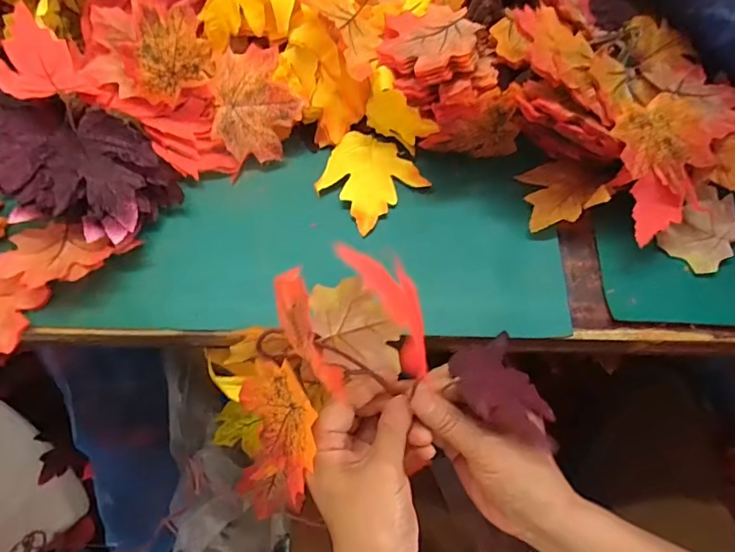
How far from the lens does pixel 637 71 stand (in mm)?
436

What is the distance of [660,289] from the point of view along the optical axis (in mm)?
396

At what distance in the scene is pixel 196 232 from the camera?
429 mm

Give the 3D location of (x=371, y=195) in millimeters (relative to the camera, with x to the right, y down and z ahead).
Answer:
(3, -69, 425)

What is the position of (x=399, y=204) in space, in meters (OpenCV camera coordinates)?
(0.027, -0.062, 0.432)

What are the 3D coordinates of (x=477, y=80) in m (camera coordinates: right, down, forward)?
(0.087, -0.155, 0.398)

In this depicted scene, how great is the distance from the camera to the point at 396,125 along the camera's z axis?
0.42 meters

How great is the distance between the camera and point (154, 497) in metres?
0.77

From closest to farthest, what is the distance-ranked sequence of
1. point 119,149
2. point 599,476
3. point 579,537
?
point 579,537, point 119,149, point 599,476

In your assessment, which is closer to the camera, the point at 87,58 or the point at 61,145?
the point at 61,145

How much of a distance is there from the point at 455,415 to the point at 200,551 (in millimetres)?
531

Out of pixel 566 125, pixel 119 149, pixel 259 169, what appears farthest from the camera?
pixel 259 169

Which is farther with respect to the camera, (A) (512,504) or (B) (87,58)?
(B) (87,58)

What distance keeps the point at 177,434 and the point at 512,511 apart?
588 mm

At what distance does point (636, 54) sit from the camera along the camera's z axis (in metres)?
0.46

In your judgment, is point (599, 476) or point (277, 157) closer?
point (277, 157)

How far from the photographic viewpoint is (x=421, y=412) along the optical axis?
0.32 meters

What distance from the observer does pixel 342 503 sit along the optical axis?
295 mm

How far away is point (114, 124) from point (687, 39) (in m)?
0.51

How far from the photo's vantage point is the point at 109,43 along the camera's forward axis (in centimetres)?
43.4

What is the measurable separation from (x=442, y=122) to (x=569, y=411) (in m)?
0.65

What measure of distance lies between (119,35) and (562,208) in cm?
41.0

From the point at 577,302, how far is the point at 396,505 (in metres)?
0.21
